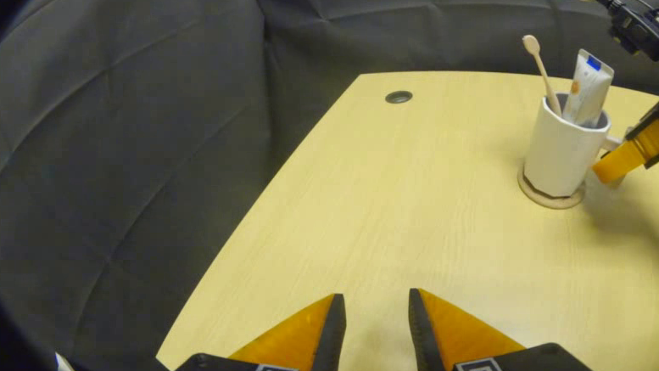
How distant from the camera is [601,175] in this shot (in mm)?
170

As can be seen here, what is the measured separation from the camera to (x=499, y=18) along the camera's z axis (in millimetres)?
462

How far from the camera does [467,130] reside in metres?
0.397

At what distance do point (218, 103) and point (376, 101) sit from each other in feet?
1.406

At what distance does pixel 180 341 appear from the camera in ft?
0.804

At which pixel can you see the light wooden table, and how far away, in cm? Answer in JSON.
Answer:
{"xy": [418, 222], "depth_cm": 29.5}

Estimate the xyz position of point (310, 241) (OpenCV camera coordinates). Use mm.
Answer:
(-24, 77, 322)

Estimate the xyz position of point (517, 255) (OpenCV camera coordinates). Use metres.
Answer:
(0.188, 0.084, 0.220)

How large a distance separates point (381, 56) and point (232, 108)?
1.535ft

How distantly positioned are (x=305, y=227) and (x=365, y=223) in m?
0.078

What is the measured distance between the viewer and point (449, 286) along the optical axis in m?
0.224

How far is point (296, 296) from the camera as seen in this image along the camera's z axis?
267 millimetres

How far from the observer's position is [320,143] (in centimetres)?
48.8

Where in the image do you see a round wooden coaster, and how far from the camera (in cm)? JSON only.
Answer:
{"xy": [548, 199], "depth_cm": 24.4}

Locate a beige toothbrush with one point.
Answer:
(540,68)

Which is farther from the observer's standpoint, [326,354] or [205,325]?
[205,325]

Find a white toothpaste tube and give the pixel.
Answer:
(588, 88)

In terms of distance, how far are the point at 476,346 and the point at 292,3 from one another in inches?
37.59

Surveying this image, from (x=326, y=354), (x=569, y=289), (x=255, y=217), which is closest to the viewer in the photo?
(x=326, y=354)

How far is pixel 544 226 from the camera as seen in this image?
0.750 ft

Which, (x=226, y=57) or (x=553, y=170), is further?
(x=226, y=57)

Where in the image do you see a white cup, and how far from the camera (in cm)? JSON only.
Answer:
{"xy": [561, 156], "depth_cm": 20.3}
